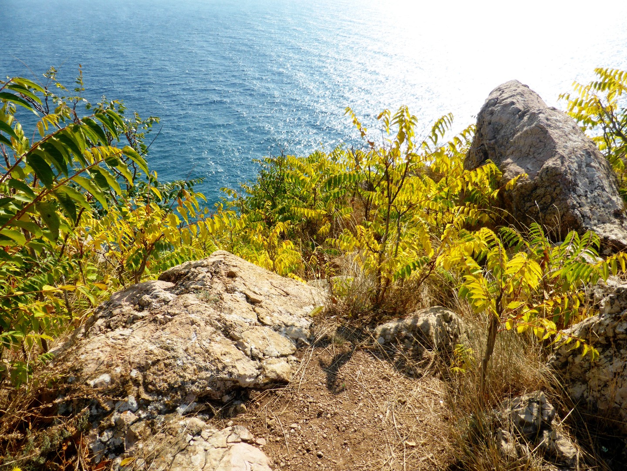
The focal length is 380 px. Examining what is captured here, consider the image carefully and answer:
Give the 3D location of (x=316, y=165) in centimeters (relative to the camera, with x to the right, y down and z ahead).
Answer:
(7, -159, 877)

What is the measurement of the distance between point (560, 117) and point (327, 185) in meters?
4.37

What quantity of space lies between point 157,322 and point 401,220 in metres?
4.21

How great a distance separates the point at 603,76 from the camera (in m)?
6.87

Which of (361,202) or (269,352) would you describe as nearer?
(269,352)

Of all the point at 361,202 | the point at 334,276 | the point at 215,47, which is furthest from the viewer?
the point at 215,47

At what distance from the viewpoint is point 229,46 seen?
3434 cm

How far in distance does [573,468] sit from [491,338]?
3.01 feet

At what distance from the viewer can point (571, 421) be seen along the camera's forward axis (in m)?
2.80

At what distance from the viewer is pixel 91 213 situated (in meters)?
4.27

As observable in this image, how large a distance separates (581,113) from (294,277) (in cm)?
701

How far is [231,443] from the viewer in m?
2.76

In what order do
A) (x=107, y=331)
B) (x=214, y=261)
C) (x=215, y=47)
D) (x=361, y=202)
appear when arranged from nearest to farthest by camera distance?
(x=107, y=331) → (x=214, y=261) → (x=361, y=202) → (x=215, y=47)

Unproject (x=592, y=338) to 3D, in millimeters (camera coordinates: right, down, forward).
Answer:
(2128, 785, 2918)

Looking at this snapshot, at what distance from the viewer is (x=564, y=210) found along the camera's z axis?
557 centimetres

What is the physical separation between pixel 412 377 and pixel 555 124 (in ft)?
18.4

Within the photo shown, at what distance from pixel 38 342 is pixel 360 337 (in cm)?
294

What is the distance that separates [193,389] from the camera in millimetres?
2979

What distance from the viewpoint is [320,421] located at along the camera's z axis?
3.07m

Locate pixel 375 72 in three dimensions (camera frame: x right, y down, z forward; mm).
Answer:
(4640, -12162, 28641)

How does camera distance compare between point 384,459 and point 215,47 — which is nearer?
point 384,459

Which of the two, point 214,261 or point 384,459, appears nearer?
point 384,459

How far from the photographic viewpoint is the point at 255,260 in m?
5.94
